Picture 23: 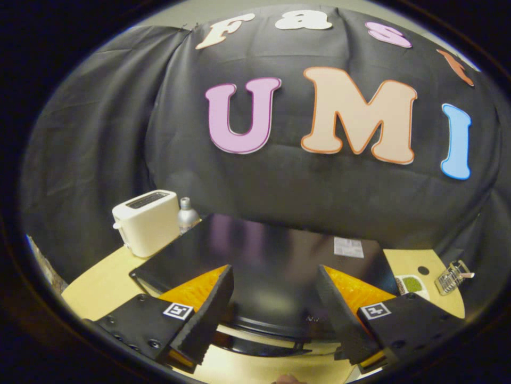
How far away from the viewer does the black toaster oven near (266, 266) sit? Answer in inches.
Approximately 7.6 inches

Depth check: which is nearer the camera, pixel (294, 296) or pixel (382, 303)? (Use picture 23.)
Pixel (382, 303)

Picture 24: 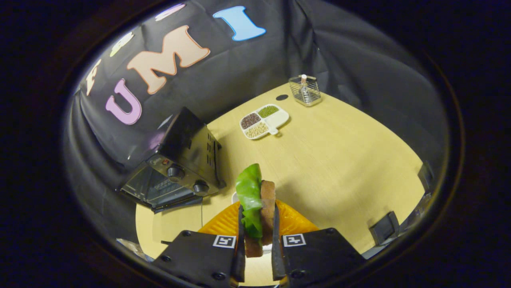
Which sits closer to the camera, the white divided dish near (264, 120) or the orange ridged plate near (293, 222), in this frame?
The orange ridged plate

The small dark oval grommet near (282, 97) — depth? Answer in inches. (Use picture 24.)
Approximately 19.9 inches

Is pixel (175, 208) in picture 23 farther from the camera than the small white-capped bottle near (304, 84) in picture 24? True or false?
True

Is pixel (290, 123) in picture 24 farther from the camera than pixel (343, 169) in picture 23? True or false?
False

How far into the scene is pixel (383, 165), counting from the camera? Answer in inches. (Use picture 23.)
Approximately 15.7 inches

